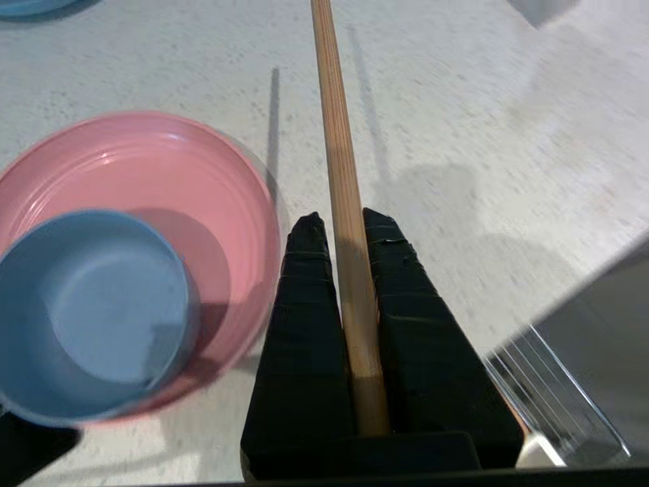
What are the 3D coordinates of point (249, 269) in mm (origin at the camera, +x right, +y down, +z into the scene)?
(-50, 17, 285)

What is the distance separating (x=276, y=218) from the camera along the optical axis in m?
0.275

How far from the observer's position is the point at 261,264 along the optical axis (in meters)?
0.279

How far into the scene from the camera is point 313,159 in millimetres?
311

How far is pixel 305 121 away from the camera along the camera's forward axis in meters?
0.323

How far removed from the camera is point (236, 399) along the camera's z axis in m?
0.263

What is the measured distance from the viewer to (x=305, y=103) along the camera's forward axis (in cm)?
32.7

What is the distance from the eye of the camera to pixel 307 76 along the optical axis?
0.335 metres

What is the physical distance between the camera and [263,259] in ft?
0.912

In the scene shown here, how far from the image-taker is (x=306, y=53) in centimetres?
34.0

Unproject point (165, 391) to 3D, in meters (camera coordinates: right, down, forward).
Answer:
(-0.093, 0.086, 0.251)

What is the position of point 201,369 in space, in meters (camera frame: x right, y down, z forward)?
(-0.074, 0.075, 0.259)
